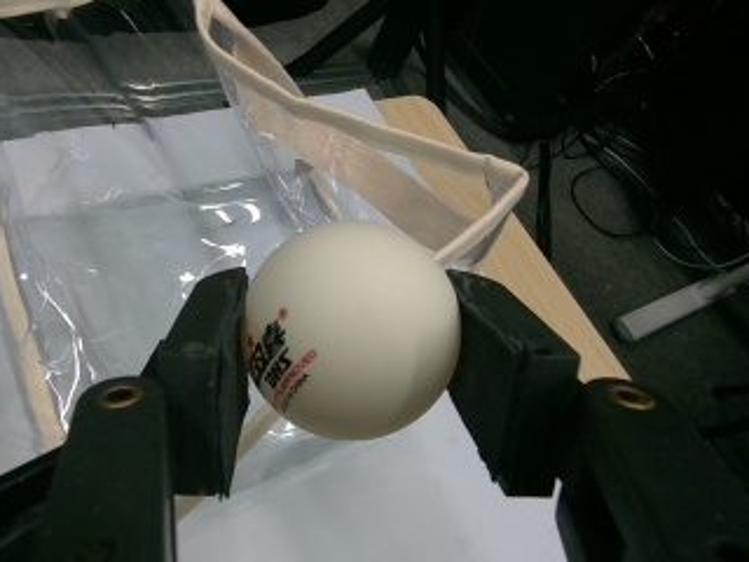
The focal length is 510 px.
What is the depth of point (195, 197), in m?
0.39
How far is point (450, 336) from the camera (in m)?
0.09
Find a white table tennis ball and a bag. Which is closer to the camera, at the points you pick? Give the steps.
White table tennis ball: at (349, 338), depth ≈ 8.0 cm
Bag: at (108, 181), depth ≈ 37.6 cm
Depths: 8.0 < 37.6
Answer: white table tennis ball
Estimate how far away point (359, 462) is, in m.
0.33
